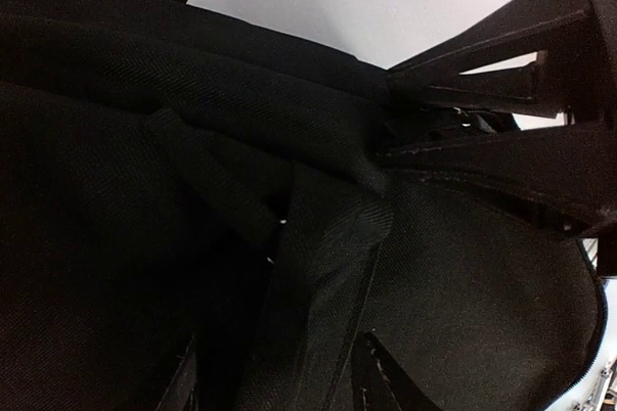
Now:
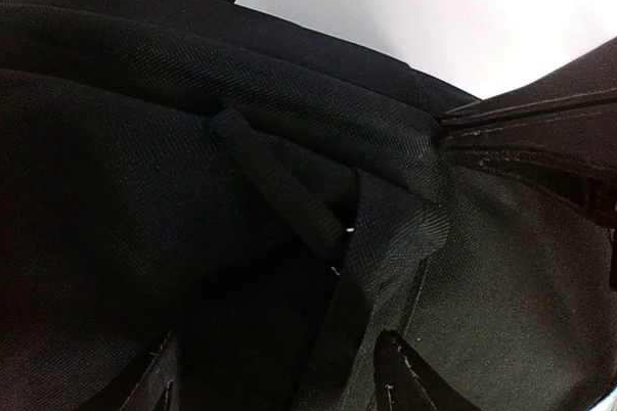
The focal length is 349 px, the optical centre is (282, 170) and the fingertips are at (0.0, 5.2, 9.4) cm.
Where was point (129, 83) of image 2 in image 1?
[77, 82]
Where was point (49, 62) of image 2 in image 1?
[3, 65]
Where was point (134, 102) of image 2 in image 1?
[77, 104]
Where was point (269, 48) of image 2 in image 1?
[214, 45]
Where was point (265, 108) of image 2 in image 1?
[206, 105]
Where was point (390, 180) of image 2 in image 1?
[329, 171]
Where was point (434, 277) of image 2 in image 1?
[385, 268]
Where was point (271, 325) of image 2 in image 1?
[215, 311]
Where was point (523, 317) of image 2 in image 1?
[483, 306]
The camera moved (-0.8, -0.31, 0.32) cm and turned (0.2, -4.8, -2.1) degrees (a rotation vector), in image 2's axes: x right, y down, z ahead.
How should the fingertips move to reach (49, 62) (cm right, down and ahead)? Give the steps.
Same point in image 1: (3, 65)
Lens distortion: too large to triangulate
Depth by eye: about 8.9 cm
Right of the camera: about -7.3 cm
Down from the camera: about -3.4 cm
Offset = (right, down, depth) - fingertips = (-7.3, -3.4, 8.9) - (0.0, 5.2, 9.4) = (-7.3, -8.6, -0.5) cm
Would the fingertips close on that exact spot? no
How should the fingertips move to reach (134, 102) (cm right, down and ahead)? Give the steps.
Same point in image 1: (77, 104)
Lens distortion: too large to triangulate
Depth by eye: about 9.3 cm
Right of the camera: about -4.3 cm
Down from the camera: about -1.9 cm
Offset = (right, down, depth) - fingertips = (-4.3, -1.9, 9.3) - (0.0, 5.2, 9.4) = (-4.3, -7.1, -0.1) cm
Would the fingertips close on that exact spot? no
